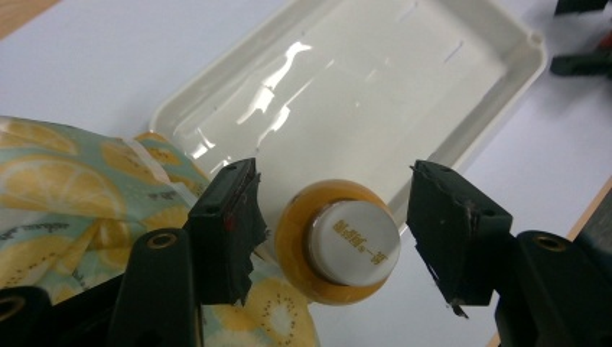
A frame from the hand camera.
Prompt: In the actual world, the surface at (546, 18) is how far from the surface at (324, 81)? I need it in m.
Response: Around 0.27 m.

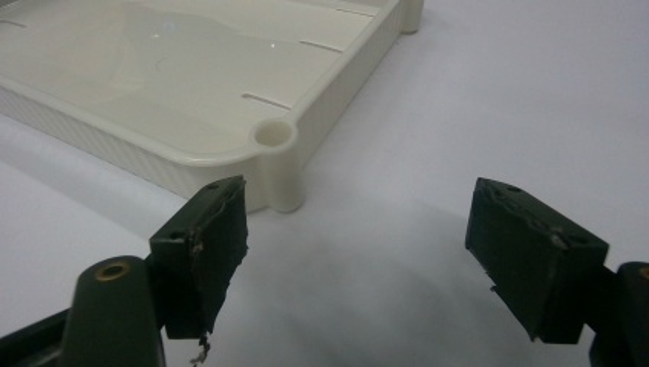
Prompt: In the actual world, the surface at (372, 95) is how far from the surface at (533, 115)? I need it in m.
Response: Around 0.08 m.

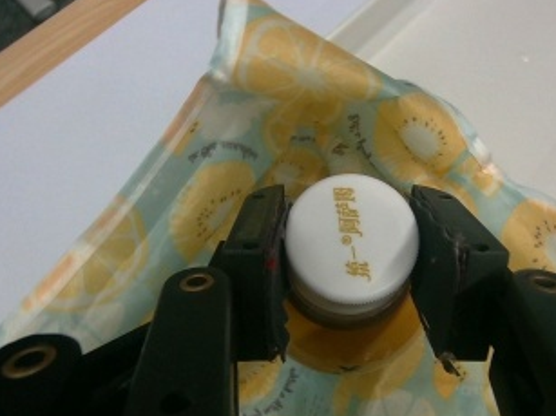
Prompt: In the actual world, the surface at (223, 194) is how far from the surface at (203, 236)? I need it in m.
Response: Around 0.02 m.

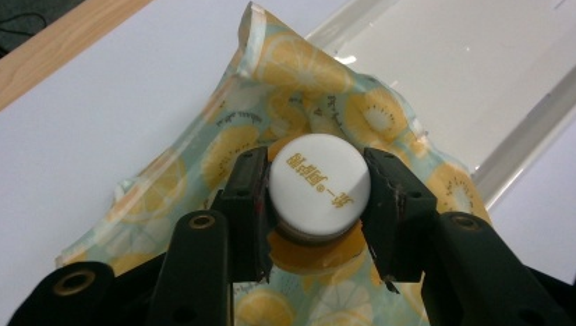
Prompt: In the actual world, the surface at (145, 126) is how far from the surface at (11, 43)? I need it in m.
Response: Around 1.12 m.

